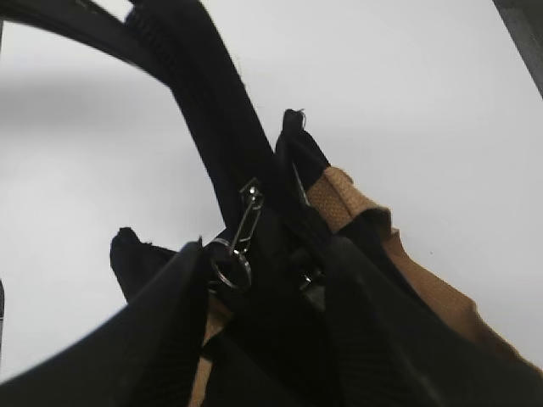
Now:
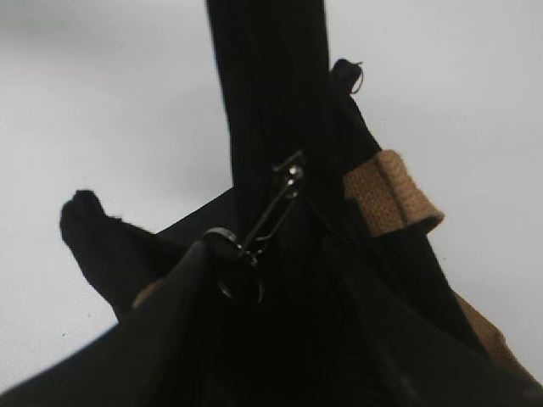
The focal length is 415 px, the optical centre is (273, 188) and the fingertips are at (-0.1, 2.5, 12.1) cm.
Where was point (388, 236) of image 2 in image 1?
[343, 230]
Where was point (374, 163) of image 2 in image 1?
[324, 177]
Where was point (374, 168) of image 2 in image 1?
[325, 181]
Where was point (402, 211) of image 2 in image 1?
[348, 209]
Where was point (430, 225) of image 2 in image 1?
[376, 218]
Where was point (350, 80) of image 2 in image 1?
[297, 122]
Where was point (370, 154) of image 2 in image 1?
[320, 172]
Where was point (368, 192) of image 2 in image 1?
[325, 199]
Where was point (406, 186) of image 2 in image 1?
[347, 190]
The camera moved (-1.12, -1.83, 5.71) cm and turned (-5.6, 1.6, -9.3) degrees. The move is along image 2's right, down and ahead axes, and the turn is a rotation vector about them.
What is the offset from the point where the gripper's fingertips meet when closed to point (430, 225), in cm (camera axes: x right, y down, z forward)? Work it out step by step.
In image 1: (376, 218)
Lens distortion: small
Without the rotation = (376, 218) rotated by (5.6, -1.6, 9.3) degrees = (361, 193)
Disparity in x = 361 - 430 = -69 px
Pixels from centre = 361 - 273 = 88 px
Depth = (focal length * move right - pixels from centre * move ahead) / disparity = (415 * (-1.12) - 88 * 5.71) / (-69) = (-464.8 - 502.48) / (-69) = -967.28 / (-69) = 14.0 cm
Right of the camera = (x - centre x) * depth / focal length = (430 - 273) * 14.0 / 415 = 5.3 cm
Down from the camera = (y - centre y) * depth / focal length = (225 - 188) * 14.0 / 415 = 1.2 cm
Offset = (right, down, depth) - fingertips = (5.3, 1.2, 14.0) - (-0.1, 2.5, 12.1) = (5.4, -1.3, 1.9) cm
Between the fingers? no
